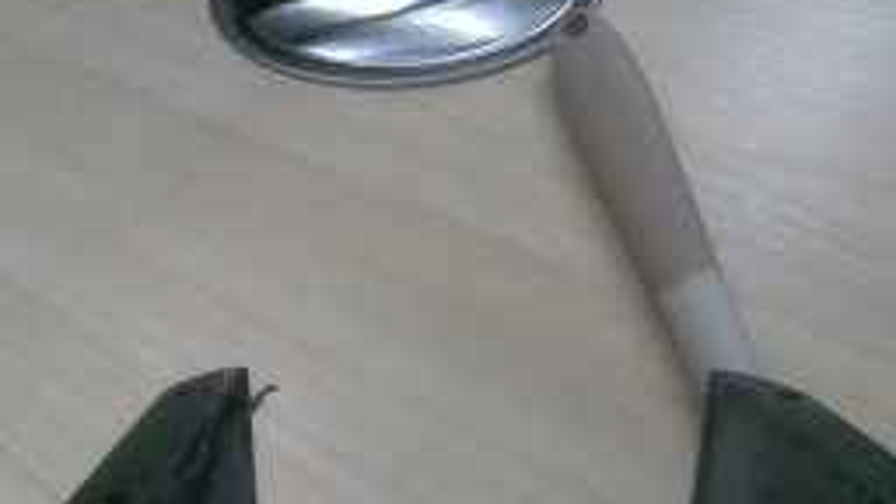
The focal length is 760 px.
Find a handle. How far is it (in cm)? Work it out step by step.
Pixel: (635, 141)
Edges: (614, 221), (687, 186)
Apparent size = √((687 - 614)² + (221 - 186)²) = 81 px
Physical size ≈ 2.2 cm
Depth = focal length × physical size / apparent size = 760 × 2.2 / 81 = 20.6 cm
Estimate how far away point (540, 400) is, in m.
0.174
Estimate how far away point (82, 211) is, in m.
0.225
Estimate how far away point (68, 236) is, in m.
0.219
